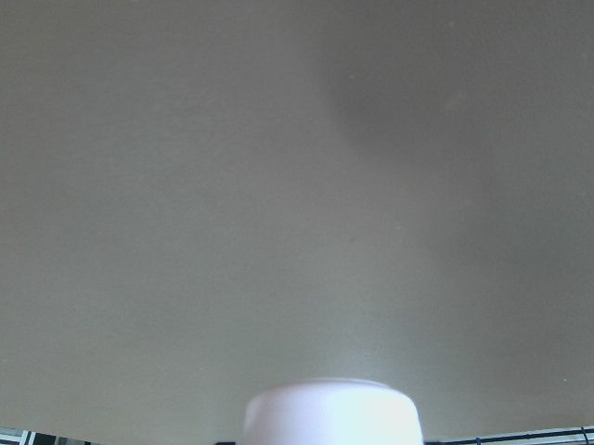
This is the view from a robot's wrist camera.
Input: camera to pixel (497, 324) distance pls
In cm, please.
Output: 31.4 centimetres
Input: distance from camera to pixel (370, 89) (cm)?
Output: 14.3 centimetres
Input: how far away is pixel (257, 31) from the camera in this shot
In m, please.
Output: 0.125 metres
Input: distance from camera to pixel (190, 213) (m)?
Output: 0.199 metres
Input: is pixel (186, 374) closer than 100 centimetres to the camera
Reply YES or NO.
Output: YES
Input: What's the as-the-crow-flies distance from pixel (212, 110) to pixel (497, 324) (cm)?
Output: 26.6 centimetres
